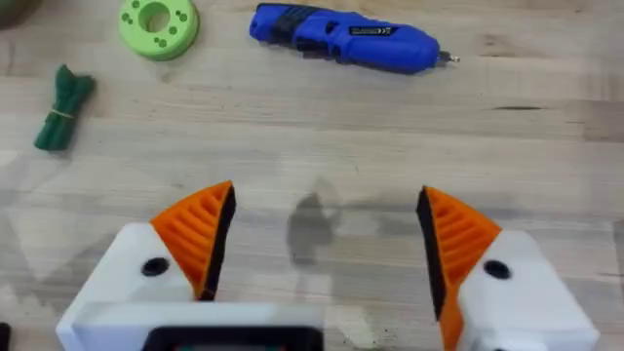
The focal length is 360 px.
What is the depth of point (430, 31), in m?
0.41
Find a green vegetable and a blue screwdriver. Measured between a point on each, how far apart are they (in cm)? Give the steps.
Green vegetable: at (63, 107), depth ≈ 40.9 cm
Blue screwdriver: at (340, 36), depth ≈ 37.0 cm
Offset across the image ≈ 32.2 cm
Depth offset = 40.9 − 37.0 = 3.9 cm
Straight-line distance = √(offset across the image² + depth offset²) = √(32.2² + 3.9²) = 32.4 cm
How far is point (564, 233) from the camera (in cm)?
37.5
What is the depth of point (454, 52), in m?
0.40
